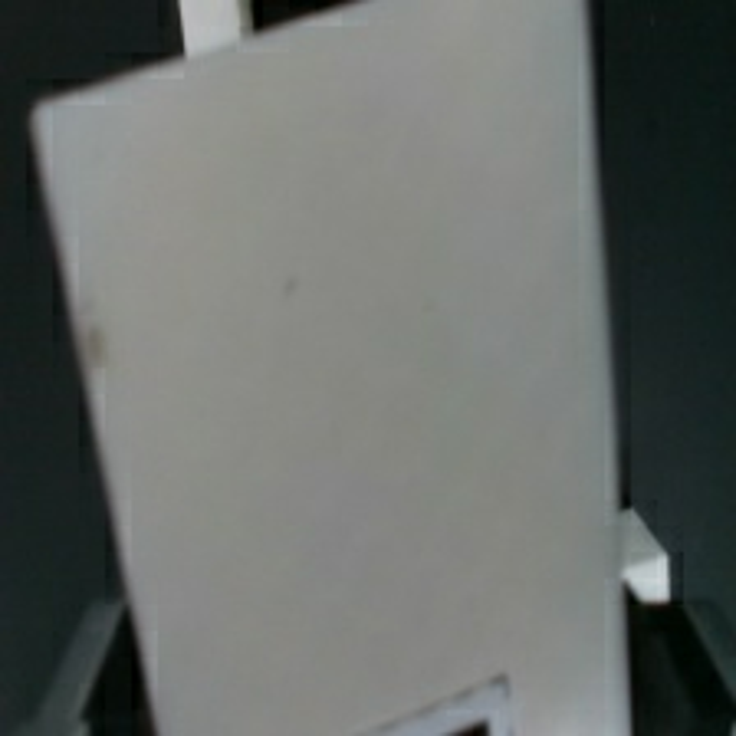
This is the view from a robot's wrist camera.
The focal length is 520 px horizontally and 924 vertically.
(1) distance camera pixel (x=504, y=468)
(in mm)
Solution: Approximately 79mm.
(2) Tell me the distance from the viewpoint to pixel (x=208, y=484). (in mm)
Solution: 75mm.
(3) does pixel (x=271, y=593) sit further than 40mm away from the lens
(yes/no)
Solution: Yes.
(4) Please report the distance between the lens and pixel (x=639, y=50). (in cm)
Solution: Roughly 22.1cm from the viewpoint.
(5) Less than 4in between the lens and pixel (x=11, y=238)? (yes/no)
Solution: No.
